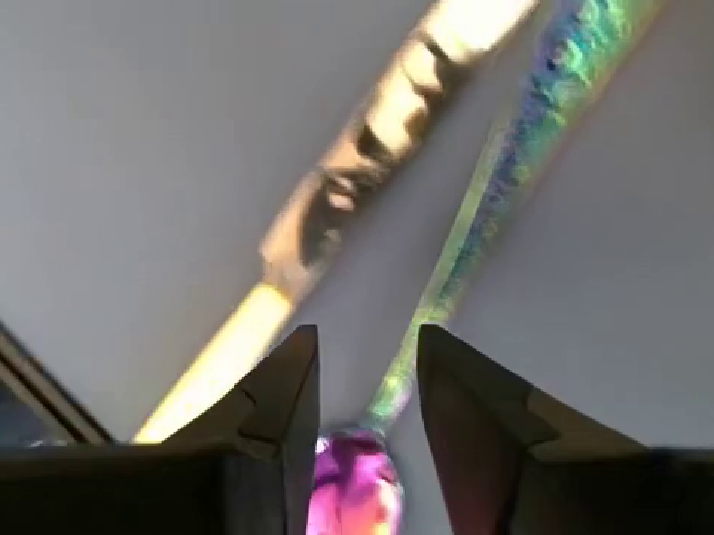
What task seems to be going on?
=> Possibly picking up a shiny utensil-like object.
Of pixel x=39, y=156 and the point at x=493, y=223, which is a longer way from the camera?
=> pixel x=39, y=156
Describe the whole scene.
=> Two long, thin, shiny objects lie diagonally on a plain grey surface, one pale gold with dark reflections and the other iridescent green and blue with a bright pink-purple end. The dark jaws of a gripper reach in from the bottom edge. A dark brown edge of something shows at the lower left.
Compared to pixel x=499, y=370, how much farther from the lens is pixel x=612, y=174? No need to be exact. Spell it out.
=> four centimetres
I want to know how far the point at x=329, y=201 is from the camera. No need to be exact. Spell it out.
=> fourteen centimetres
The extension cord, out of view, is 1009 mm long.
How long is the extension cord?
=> The extension cord is 1009 mm long.
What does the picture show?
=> A dark gripper is held over two long, shiny objects, one gold and one multicoloured, on a grey surface.
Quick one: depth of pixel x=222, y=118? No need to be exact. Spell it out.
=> fourteen centimetres
